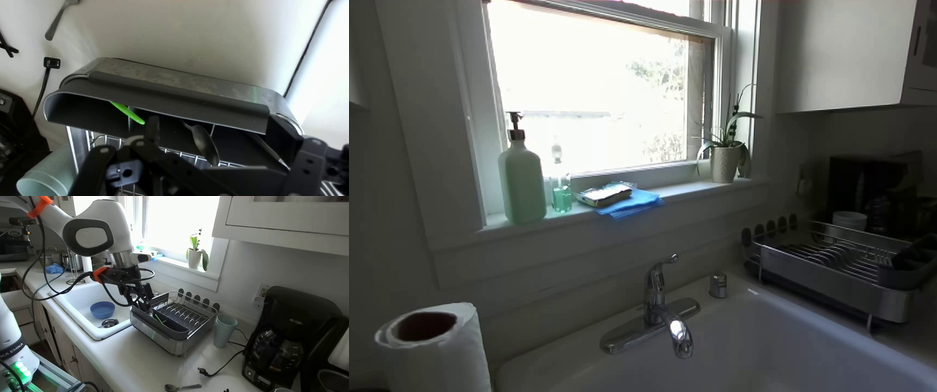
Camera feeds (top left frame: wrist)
Q: Say the depth of the utensil holder at pixel (174, 100).
A: About 21.3 centimetres.
Q: Could you work out the distance between the utensil holder at pixel (174, 100) and the spot at (153, 133)?
A: I'd say 8.9 centimetres.
Q: How far apart, point to point, are the spot at (70, 91) and the spot at (196, 172)?
A: Somewhere around 17.7 centimetres.
Q: What is the distance between the spot at (88, 169) and the spot at (180, 48), measured point to point?
A: About 26.8 centimetres, straight-line.
Q: Work out how far the spot at (196, 172) is from the camera's viewpoint.
A: About 8.4 centimetres from the camera.
Q: Camera-to-spot at (70, 91) range?
A: It's roughly 21.0 centimetres from the lens.
Q: whether the spot at (88, 169) is farther from the viewer than the spot at (91, 122)
A: nope
